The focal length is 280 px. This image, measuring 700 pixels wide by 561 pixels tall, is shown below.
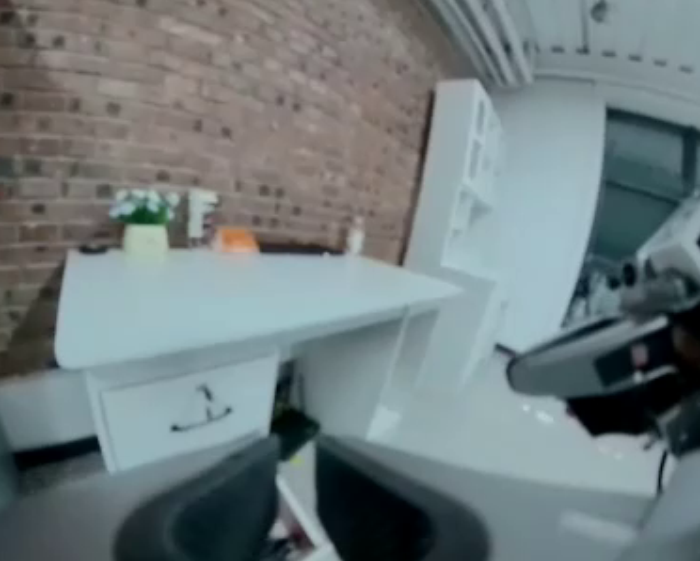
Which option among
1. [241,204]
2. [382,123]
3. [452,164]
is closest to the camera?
[241,204]

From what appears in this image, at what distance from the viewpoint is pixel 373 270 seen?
1.076m

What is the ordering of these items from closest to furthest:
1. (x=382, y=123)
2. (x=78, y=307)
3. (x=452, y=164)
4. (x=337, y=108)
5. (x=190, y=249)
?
(x=78, y=307), (x=190, y=249), (x=337, y=108), (x=382, y=123), (x=452, y=164)

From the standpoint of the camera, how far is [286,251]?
3.399ft

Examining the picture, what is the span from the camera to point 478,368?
2.157m

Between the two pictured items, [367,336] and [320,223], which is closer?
[367,336]

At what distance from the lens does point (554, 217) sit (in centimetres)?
230.7

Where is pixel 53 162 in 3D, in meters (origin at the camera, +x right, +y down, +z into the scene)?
(-0.730, -0.322, 0.456)

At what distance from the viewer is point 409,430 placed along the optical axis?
1281 mm

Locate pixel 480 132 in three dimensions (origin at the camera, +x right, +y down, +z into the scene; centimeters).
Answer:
(87.5, -95.9, 173.2)

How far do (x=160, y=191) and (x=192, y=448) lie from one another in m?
0.719

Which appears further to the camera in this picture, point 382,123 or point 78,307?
point 382,123

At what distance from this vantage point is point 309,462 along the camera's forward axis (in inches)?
37.70

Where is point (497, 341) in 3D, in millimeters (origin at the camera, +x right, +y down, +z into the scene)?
(1430, 566, 2620)

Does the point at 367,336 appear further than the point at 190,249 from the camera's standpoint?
Yes

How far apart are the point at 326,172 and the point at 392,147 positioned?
1.790 feet

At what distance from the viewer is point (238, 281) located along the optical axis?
0.577 m

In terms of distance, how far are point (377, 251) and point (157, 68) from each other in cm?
138.7

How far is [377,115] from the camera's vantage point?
54.42 inches

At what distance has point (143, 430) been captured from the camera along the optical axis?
0.319m

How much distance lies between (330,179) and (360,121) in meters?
0.350

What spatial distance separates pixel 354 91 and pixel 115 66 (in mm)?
998

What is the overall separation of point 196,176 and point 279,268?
0.412 meters
